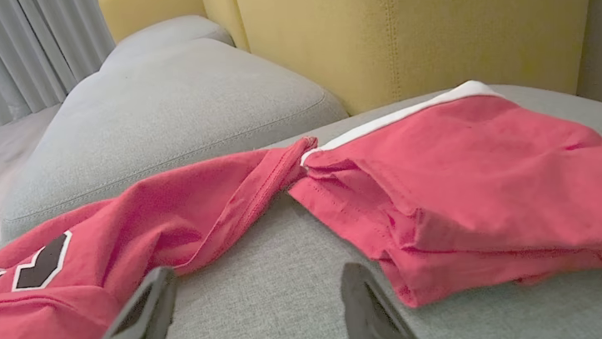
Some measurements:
Which one is farther, camera-wise: pixel (500, 321) or the red cloth at (136, 245)? red cloth at (136, 245)
please estimate depth for pixel (374, 174)
In millimeters, please. Number only. 208
depth of pixel (100, 179)
In millimeters, please. Number only. 570
Which is closer: pixel (452, 60), pixel (187, 7)? pixel (452, 60)
